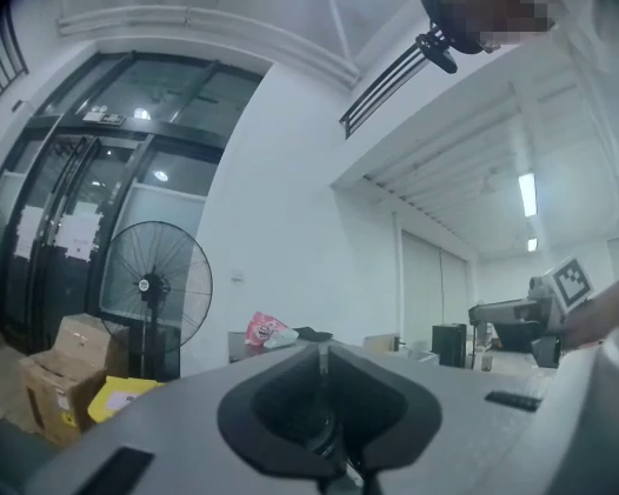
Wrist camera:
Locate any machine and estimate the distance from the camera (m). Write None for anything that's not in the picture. x=255, y=348, 0.7m
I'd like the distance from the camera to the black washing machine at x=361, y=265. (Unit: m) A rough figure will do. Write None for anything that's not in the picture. None
